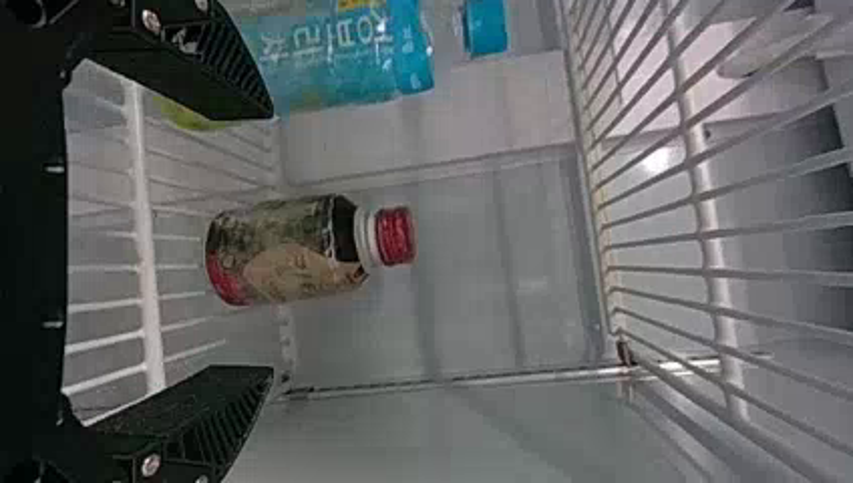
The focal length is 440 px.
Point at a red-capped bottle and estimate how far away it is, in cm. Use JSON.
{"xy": [296, 248], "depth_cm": 26.1}
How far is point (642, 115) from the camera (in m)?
0.37
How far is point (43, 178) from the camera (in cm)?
8.2
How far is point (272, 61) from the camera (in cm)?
23.4
